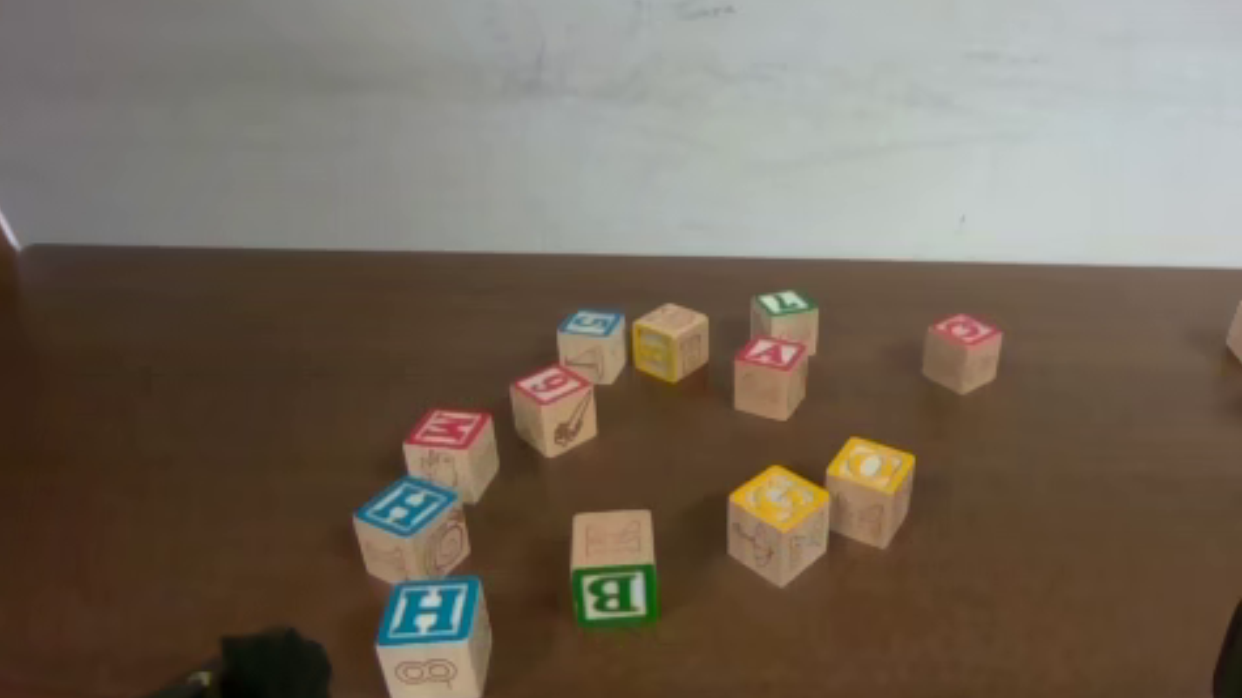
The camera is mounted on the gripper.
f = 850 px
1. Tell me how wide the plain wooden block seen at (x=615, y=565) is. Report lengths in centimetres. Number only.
2.9
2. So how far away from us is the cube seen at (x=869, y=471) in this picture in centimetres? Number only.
35.1
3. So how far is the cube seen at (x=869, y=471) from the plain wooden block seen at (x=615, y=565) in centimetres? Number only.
11.2
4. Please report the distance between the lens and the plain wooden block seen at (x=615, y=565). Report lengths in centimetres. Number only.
30.1
